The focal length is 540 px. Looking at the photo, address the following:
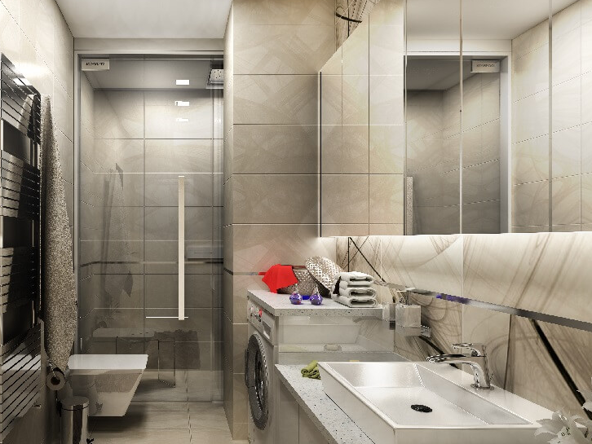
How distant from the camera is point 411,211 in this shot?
2151 millimetres

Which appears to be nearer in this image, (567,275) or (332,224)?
(567,275)

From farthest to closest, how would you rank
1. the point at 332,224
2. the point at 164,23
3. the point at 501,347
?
the point at 164,23 → the point at 332,224 → the point at 501,347

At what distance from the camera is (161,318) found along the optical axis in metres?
4.16

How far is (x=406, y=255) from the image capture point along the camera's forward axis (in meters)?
2.30

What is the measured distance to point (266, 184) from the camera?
11.4 ft

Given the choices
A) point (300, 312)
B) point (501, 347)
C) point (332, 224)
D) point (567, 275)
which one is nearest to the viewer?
point (567, 275)

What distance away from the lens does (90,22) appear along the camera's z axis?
380 cm

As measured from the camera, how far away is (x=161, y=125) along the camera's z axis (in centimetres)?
420

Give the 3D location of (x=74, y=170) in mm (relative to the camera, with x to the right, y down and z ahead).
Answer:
(-1641, -380, 4007)

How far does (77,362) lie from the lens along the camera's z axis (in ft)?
12.2

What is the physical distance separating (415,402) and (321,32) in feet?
8.39

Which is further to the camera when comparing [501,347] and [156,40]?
[156,40]

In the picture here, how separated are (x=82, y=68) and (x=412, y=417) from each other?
363 cm

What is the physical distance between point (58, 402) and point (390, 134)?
269 cm

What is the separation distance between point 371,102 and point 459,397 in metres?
1.42

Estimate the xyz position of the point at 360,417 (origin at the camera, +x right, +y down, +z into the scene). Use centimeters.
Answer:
(18, 54, 146)

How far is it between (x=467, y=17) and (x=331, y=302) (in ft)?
4.96

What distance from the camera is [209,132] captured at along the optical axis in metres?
4.23

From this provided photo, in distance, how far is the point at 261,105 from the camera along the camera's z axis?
11.4ft

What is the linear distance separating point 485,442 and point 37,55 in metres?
2.98

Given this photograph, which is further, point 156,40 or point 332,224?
point 156,40

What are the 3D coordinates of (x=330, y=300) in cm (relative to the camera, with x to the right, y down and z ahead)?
(18, 41, 284)
